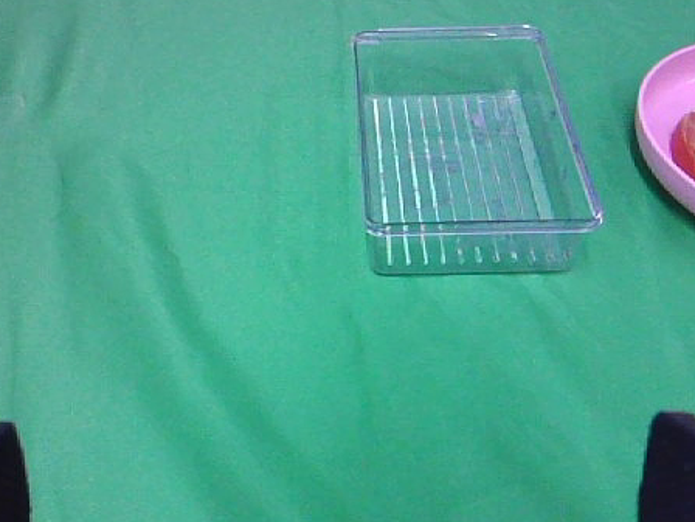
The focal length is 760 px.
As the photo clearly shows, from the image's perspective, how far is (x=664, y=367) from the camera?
0.425 metres

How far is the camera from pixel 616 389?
416 millimetres

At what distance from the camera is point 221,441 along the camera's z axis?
0.391m

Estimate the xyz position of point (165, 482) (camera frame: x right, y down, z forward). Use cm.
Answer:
(-9.0, 10.9, 37.6)

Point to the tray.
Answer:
(469, 148)

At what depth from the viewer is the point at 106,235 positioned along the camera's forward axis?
0.480 meters

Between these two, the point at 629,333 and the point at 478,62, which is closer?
the point at 629,333

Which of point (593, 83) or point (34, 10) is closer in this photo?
point (593, 83)

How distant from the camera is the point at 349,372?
0.419m

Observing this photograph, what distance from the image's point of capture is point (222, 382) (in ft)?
1.354

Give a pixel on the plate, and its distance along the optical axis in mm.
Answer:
(666, 100), 554 mm

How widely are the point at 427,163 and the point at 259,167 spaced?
0.115 metres

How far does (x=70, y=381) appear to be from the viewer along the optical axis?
1.352 ft

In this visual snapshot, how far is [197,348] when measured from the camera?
1.398 ft

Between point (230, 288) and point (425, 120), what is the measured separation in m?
0.202

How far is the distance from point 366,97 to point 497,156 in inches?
4.32

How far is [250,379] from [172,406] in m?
0.043

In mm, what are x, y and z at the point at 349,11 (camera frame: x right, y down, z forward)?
(2, -209, 647)

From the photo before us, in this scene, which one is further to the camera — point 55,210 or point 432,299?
point 55,210
